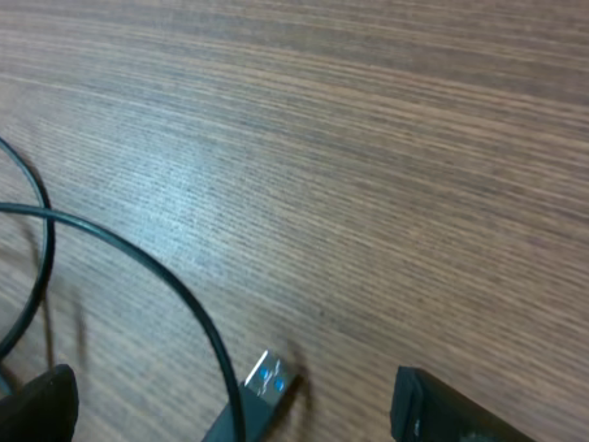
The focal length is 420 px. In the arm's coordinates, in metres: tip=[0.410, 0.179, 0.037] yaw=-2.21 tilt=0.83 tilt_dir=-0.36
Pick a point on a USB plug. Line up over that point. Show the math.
USB plug: pixel (267, 385)
Spot straight below the gripper: (282, 388)
Offset right in the picture ≈ -0.005 m
Offset up in the picture ≈ 0.001 m
Picture right, in the arm's axes = (cos(yaw), sin(yaw)) = (cos(-2.21), sin(-2.21)) = (-0.597, -0.803)
Picture up, in the arm's axes = (-sin(yaw), cos(yaw)) = (0.803, -0.597)
Move = offset right × picture right + offset up × picture up = -0.005 × (-0.597, -0.803) + 0.001 × (0.803, -0.597) = (0.004, 0.003) m
Goal = tip + move = (0.410, 0.179) + (0.004, 0.003) = (0.414, 0.182) m
Length of the move = √(0.004² + 0.003²) = 0.005 m
Lined up before the move (within 0.02 m)? 0.005 < 0.02, so yes
